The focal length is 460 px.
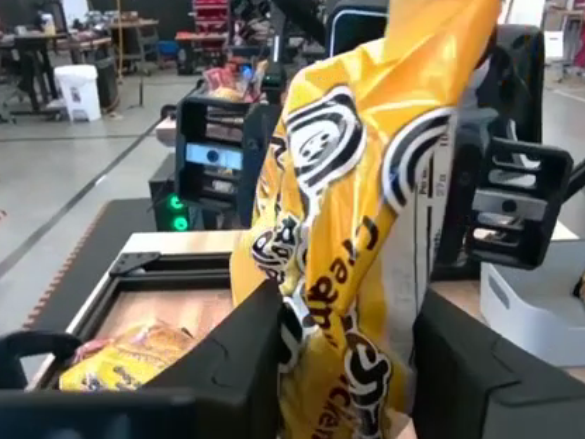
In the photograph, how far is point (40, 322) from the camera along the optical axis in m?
2.073

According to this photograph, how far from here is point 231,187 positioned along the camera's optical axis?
23.5 cm

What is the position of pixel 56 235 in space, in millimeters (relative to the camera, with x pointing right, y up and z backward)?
(-1486, -103, -2895)

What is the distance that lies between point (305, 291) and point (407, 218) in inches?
0.84

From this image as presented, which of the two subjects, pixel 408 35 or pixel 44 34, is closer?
pixel 408 35

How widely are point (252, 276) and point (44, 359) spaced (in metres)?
0.510

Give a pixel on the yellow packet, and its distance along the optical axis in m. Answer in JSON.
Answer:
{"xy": [363, 235], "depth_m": 0.074}

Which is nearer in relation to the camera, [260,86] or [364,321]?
[364,321]

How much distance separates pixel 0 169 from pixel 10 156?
33.8 cm

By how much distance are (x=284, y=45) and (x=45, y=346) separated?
1538 millimetres

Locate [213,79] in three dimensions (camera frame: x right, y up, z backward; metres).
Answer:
(-0.360, 0.636, -2.086)

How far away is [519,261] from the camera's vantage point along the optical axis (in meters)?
0.213

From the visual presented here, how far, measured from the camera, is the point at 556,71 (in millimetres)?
5676

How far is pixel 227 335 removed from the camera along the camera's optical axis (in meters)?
0.075

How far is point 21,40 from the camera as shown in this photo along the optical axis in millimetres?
5118

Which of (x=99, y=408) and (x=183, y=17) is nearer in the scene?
(x=99, y=408)

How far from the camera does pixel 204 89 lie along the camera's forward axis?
2.060 m

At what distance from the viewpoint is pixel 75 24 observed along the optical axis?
550.0 cm
